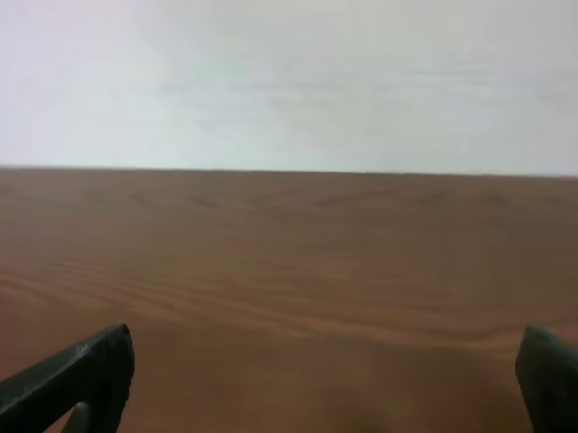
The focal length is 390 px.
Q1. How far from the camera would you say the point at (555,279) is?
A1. I'd estimate 354 millimeters.

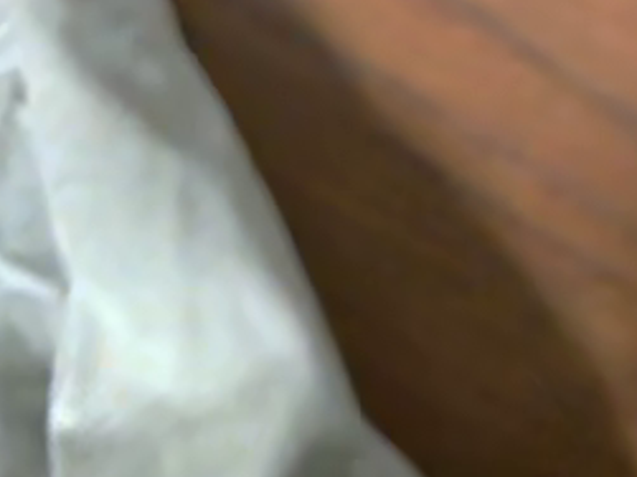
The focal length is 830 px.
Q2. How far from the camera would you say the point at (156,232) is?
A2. I'd estimate 167 millimeters.

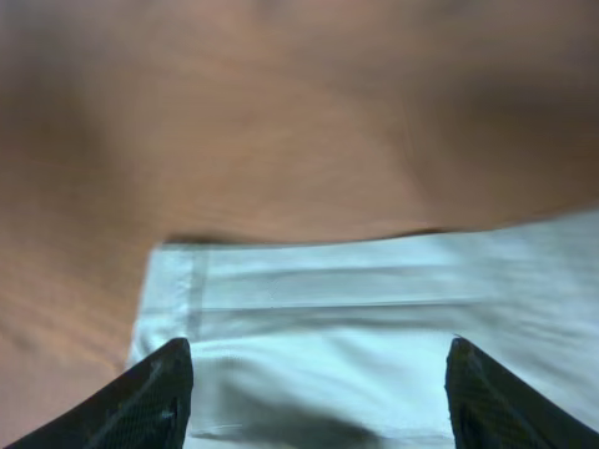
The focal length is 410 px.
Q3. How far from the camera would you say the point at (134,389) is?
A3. I'd estimate 69 millimeters.

